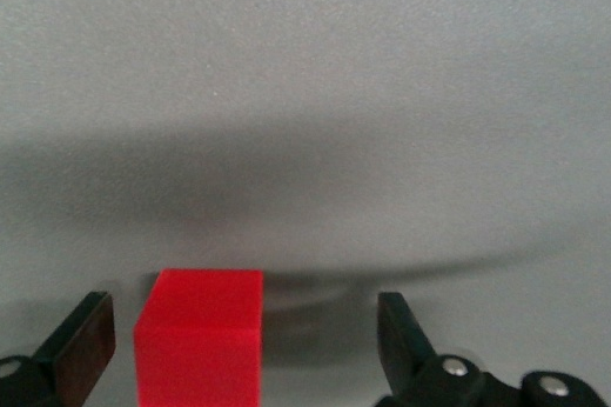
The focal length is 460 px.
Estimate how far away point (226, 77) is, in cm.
13.9
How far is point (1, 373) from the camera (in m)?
0.103
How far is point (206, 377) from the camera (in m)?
0.119
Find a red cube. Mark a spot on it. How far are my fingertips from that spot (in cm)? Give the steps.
Where the fingertips would meet: pixel (236, 314), depth ≈ 16.4 cm
Red cube: pixel (201, 347), depth ≈ 11.7 cm
Forward = object depth - fingertip depth = 11.7 - 16.4 = -4.7 cm
Right of the fingertips ≈ -0.6 cm
Down from the fingertips ≈ -0.8 cm
Straight-line distance = √(forward² + right² + down²) = √((-4.7)² + (-0.6)² + (-0.8)²) = 4.8 cm
